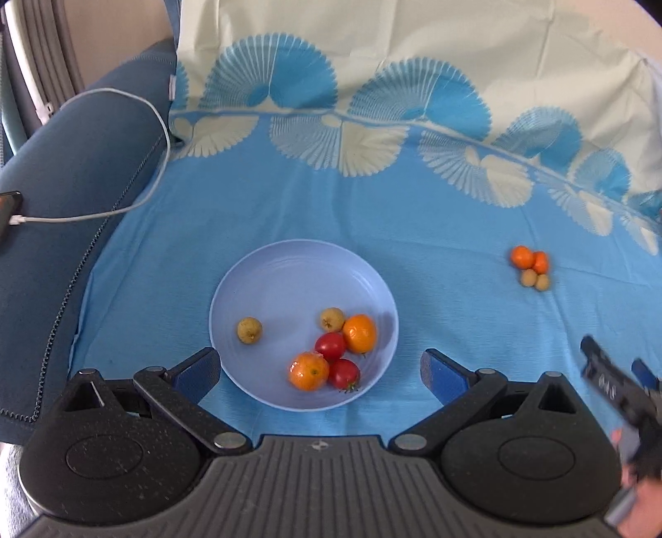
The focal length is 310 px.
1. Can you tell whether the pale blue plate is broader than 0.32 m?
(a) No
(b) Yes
(a)
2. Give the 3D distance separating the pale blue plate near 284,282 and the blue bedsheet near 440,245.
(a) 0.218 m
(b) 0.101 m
(a)
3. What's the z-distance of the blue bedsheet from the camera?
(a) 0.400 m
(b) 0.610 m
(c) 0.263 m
(a)
